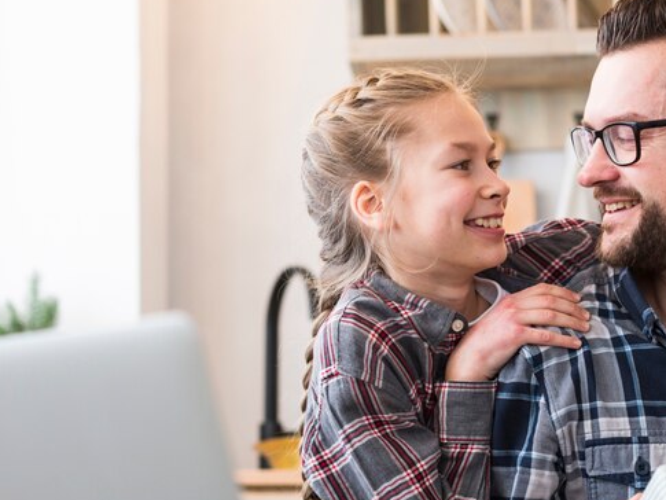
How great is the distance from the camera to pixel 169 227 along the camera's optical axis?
11.0 ft

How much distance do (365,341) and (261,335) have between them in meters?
1.80

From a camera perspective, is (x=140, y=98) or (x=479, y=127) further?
(x=140, y=98)

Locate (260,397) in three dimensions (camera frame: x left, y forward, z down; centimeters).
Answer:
(17, 329, 34)

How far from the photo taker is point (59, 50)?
3.17 m

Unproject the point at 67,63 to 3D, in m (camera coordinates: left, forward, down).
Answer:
(0.57, 3.16, -0.40)

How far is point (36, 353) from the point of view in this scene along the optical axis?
2.23ft

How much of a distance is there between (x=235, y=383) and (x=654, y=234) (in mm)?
1817

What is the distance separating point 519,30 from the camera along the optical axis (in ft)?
10.2

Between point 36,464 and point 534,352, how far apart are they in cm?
89

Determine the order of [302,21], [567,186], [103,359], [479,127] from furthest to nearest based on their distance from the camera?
1. [302,21]
2. [567,186]
3. [479,127]
4. [103,359]

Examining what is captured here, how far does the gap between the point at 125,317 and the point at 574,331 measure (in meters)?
1.66

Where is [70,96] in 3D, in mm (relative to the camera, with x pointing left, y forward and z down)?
(561, 3147, -327)

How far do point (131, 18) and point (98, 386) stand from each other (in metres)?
2.58

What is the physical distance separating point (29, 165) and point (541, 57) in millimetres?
1114

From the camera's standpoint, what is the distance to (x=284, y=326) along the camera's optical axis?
3.32m

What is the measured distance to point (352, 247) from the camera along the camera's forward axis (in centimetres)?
182

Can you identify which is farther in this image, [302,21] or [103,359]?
[302,21]

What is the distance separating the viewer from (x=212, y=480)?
24.7 inches

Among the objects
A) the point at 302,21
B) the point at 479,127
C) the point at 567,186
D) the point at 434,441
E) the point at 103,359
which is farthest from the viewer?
the point at 302,21

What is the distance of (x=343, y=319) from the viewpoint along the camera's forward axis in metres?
1.55

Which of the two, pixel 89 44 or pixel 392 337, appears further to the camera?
pixel 89 44

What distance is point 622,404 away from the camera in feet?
4.92
